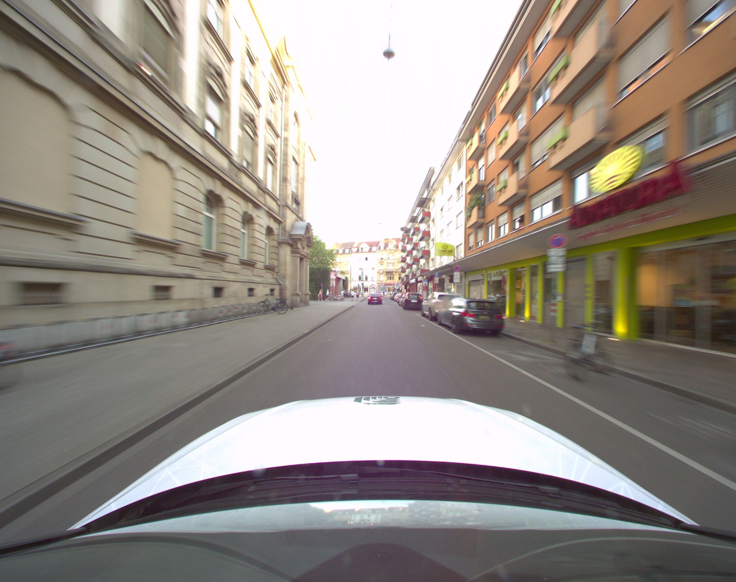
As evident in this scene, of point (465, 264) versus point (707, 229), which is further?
point (465, 264)

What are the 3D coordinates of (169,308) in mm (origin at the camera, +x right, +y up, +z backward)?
(-6930, -590, -9907)

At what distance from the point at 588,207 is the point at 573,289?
446cm

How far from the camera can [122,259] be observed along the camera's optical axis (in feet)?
27.5

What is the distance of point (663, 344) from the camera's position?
25.7 ft

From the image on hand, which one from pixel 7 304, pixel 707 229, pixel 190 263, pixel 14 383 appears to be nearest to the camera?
pixel 14 383

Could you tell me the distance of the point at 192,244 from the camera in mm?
11453

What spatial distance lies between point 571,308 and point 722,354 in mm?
4802

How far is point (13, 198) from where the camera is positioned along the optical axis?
5.96 meters

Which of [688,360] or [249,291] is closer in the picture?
[688,360]

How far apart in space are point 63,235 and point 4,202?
1.23 m

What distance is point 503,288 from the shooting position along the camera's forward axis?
19745 millimetres

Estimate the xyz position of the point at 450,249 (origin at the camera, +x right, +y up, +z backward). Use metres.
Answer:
(7.18, 3.55, -24.12)

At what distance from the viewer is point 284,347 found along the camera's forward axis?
7.66 meters

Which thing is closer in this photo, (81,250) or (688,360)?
(688,360)

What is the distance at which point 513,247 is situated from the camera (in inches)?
539

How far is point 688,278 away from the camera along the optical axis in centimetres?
1005

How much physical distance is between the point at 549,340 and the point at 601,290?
3.59m

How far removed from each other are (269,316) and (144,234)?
6.96m

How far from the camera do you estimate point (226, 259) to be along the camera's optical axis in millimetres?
13964

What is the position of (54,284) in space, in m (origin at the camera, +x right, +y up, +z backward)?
(-7.00, 0.15, -6.37)

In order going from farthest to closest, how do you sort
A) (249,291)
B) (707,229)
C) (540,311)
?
(249,291) → (540,311) → (707,229)

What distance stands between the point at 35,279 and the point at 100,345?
1.79 meters
